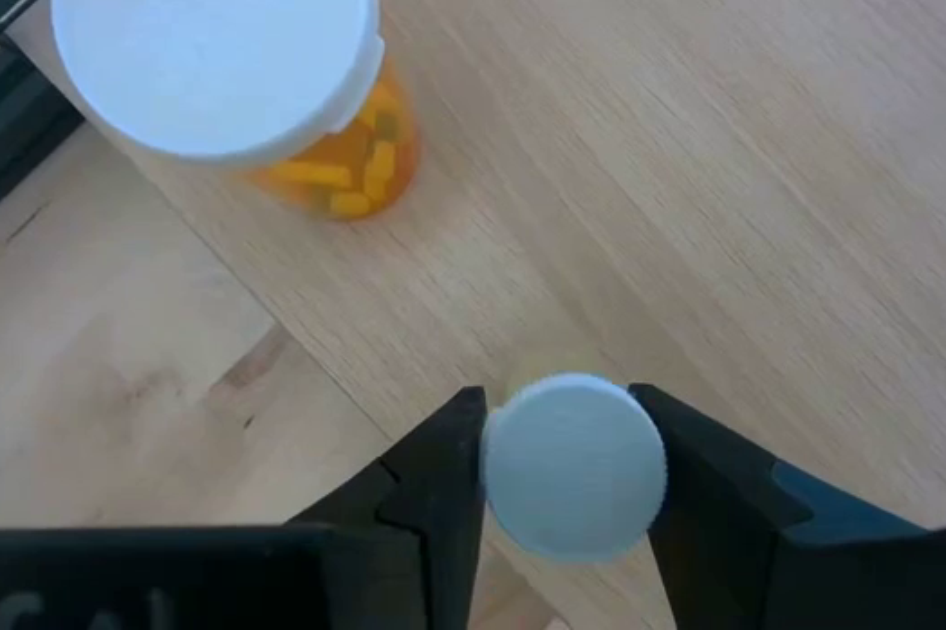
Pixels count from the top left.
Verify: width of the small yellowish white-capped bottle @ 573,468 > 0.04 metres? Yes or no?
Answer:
No
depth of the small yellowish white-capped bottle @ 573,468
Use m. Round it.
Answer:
Around 0.08 metres
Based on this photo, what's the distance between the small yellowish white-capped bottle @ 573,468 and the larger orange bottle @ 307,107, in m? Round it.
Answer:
Around 0.06 metres
